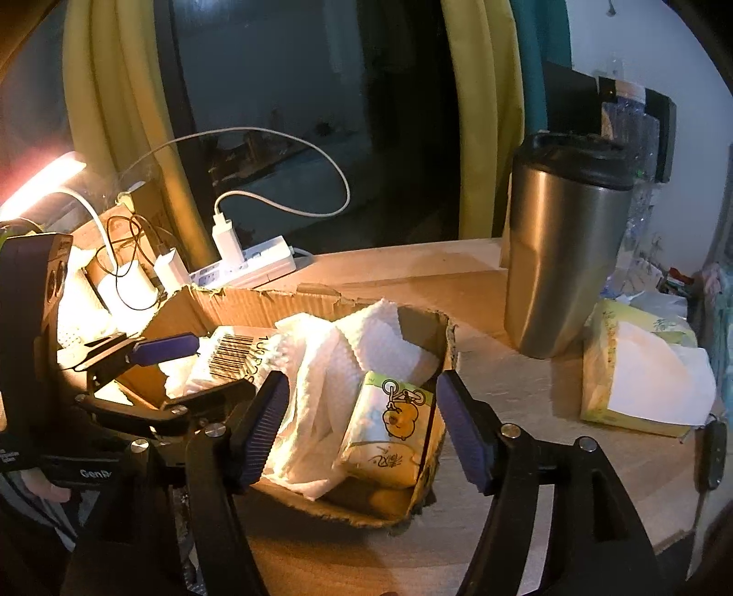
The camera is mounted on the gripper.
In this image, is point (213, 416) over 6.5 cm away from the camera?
Yes.

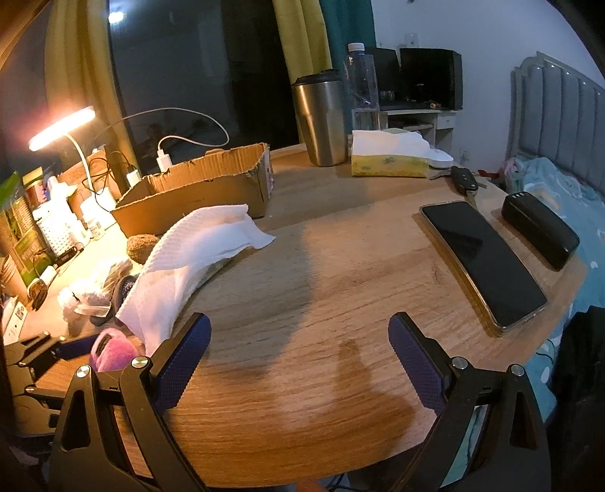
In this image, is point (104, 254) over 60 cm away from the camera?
No.

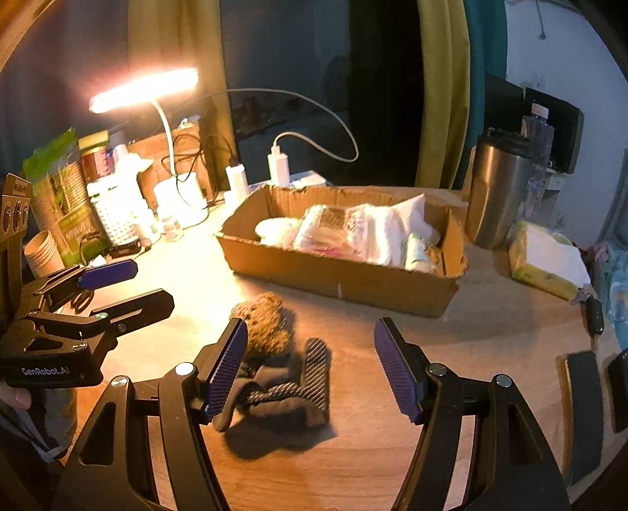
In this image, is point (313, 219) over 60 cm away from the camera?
No.

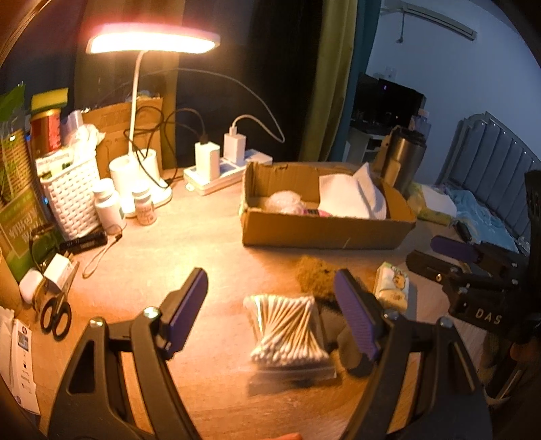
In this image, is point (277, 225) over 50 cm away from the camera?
No.

